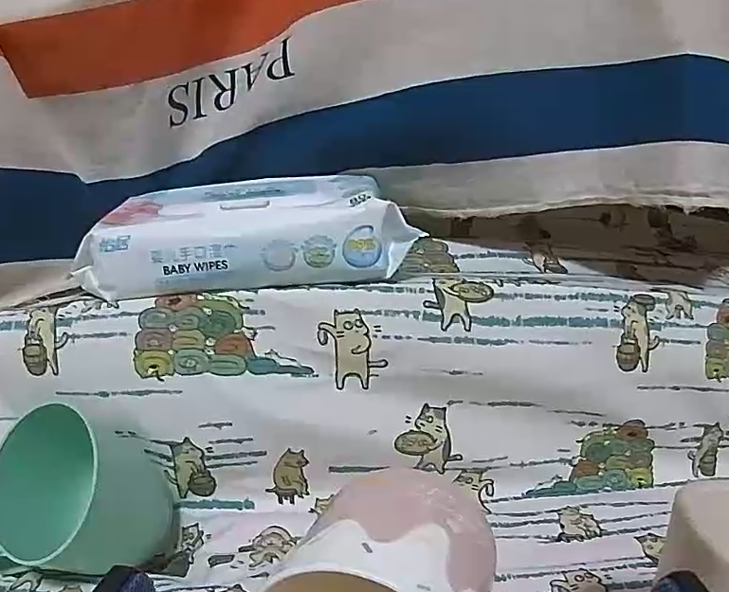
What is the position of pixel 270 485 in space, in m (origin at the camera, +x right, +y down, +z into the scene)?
(-0.063, 0.124, 0.368)

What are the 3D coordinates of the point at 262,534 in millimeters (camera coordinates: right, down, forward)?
(-65, 145, 334)

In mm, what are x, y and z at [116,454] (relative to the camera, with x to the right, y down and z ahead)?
(-135, 80, 287)

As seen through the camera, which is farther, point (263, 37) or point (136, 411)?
point (263, 37)

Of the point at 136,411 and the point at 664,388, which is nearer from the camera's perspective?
the point at 136,411

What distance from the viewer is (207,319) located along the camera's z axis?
1.147 feet

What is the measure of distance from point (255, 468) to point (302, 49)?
0.984ft

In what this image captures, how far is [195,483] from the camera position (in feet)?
1.173

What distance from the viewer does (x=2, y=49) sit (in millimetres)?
328

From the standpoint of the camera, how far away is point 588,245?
0.515m

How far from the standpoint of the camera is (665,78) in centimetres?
35.5

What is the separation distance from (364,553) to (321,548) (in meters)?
0.017

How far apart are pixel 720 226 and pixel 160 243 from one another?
56.0 centimetres

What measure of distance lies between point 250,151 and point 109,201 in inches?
4.58

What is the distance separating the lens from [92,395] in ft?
1.099

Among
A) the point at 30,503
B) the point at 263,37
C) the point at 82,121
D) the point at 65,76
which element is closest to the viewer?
the point at 30,503

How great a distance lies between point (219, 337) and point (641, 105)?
0.330 meters

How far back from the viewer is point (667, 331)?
0.378 meters

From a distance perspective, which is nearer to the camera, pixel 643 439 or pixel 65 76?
pixel 65 76

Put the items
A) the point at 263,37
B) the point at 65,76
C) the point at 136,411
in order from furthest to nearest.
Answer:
the point at 263,37, the point at 65,76, the point at 136,411

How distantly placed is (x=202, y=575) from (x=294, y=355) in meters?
0.144

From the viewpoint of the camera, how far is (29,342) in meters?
0.330

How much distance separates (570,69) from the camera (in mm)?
390
